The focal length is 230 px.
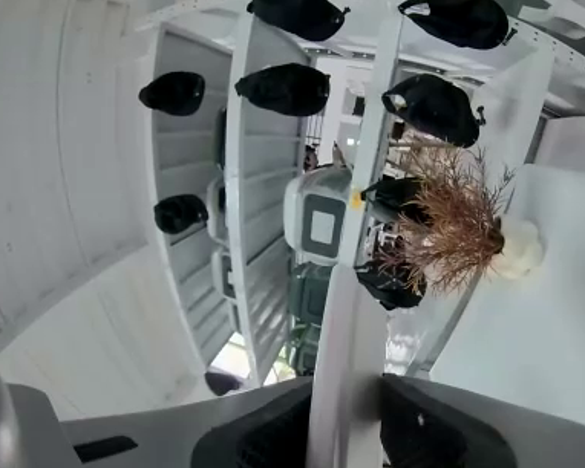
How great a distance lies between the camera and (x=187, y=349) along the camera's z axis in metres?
2.640

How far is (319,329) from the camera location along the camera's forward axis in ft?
3.763

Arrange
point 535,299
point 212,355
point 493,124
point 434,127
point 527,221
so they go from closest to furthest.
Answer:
point 535,299, point 527,221, point 434,127, point 493,124, point 212,355

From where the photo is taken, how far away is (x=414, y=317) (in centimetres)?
96.9

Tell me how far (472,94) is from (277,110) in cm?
98.7

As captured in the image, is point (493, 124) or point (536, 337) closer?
point (536, 337)

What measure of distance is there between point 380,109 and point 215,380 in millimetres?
1670

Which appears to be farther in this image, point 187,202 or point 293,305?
point 293,305

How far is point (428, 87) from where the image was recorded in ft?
1.354

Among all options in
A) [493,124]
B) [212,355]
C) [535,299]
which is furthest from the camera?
[212,355]

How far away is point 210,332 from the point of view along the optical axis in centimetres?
150.7

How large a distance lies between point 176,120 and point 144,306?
188.4 cm

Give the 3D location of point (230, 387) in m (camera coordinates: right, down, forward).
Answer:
(-0.444, 0.958, 1.323)

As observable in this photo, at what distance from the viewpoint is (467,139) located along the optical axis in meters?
0.433

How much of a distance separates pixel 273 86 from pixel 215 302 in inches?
53.56

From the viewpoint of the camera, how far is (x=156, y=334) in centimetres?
230.3

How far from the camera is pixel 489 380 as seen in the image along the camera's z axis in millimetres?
274

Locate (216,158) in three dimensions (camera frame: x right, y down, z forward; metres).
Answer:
(-0.326, -0.320, 0.998)

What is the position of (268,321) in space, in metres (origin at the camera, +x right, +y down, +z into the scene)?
(-0.156, 0.517, 1.342)

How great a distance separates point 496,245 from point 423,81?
1.290 feet

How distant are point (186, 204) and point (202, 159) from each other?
0.438m

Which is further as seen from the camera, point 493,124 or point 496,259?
point 493,124

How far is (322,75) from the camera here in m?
0.579
